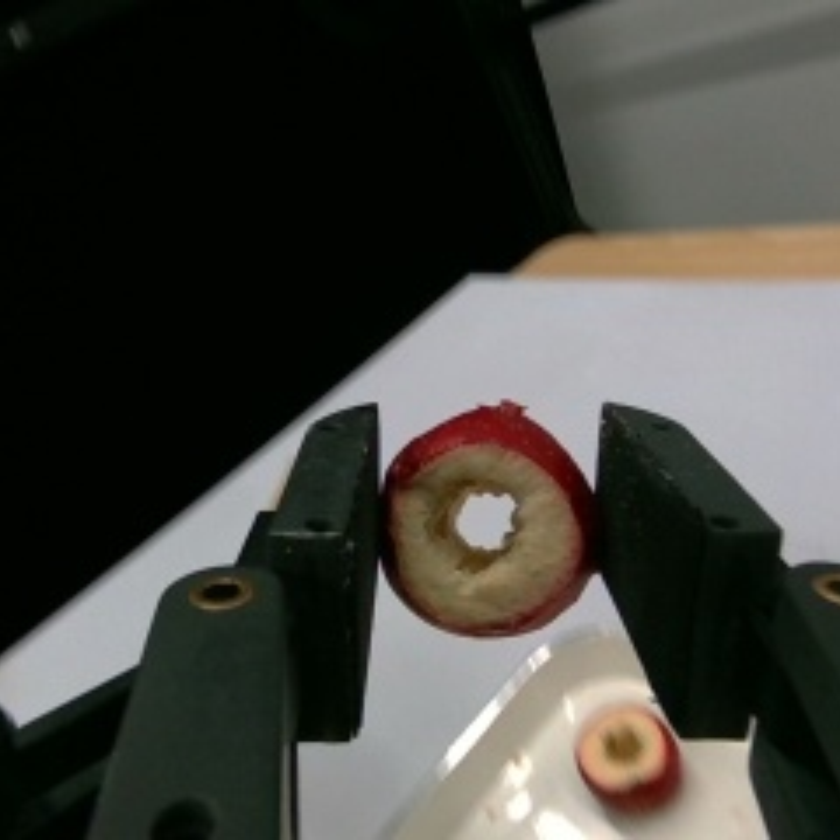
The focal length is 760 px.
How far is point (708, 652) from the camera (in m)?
0.071
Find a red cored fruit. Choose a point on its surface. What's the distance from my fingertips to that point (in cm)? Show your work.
Where the fingertips would meet: at (485, 463), depth ≈ 11.2 cm
Red cored fruit: at (481, 589), depth ≈ 8.3 cm
Ahead = object depth - fingertip depth = 8.3 - 11.2 = -2.9 cm
Right of the fingertips ≈ -0.3 cm
Down from the fingertips ≈ 1.2 cm
Straight-line distance = √(ahead² + right² + down²) = √((-2.9)² + (-0.3)² + 1.2²) = 3.2 cm
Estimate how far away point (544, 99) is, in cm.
156.3
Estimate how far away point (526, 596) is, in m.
0.083
